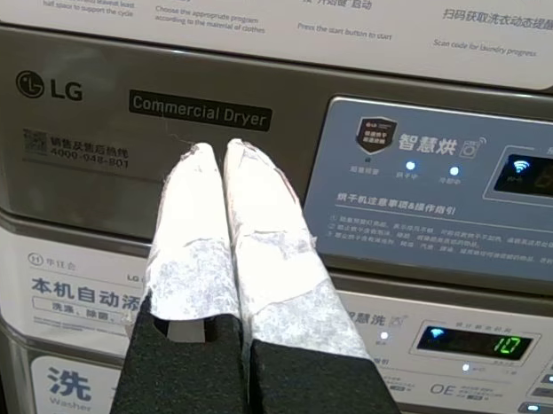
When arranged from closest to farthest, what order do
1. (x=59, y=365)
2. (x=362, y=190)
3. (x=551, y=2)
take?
(x=551, y=2) → (x=362, y=190) → (x=59, y=365)

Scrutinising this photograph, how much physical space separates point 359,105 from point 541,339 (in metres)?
0.22

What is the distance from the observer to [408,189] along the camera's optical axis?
0.34 meters

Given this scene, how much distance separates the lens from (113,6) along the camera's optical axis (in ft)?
0.89

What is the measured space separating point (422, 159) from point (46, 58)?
0.21 meters

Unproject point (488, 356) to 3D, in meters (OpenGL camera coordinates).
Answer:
(0.141, -0.101, -0.426)

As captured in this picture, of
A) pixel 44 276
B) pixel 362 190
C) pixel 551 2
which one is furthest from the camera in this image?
pixel 44 276

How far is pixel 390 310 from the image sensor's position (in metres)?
0.40

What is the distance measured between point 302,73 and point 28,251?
222 mm

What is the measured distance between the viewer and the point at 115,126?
0.31 m

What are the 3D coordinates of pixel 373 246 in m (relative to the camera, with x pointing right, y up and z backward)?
(0.056, -0.023, -0.364)

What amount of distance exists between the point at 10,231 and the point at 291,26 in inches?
9.14

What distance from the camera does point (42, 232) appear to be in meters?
0.37

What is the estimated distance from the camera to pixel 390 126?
0.31 metres

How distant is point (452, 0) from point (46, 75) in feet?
0.67

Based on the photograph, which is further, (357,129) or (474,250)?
(474,250)

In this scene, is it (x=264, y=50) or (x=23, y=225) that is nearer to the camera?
(x=264, y=50)

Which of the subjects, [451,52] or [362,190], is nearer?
[451,52]

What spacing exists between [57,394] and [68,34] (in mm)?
323

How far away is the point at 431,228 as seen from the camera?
35.5 centimetres

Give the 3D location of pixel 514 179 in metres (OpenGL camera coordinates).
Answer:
(0.125, 0.015, -0.335)

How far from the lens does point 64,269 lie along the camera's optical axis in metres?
0.38

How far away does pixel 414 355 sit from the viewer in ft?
1.39
